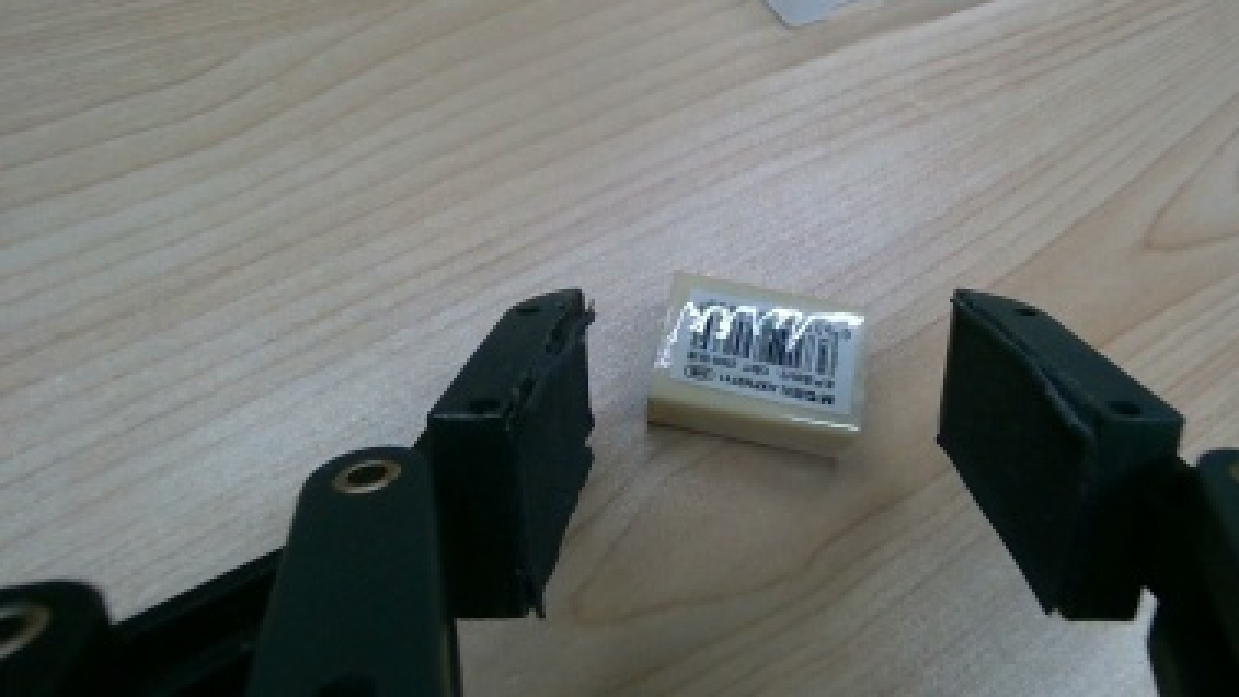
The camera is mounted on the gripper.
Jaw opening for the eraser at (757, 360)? Roughly 3.2 centimetres.
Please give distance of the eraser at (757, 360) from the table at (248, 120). Roughly 11.0 centimetres.
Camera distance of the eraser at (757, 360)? Roughly 11.0 centimetres.
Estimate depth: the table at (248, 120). Roughly 13.8 centimetres.
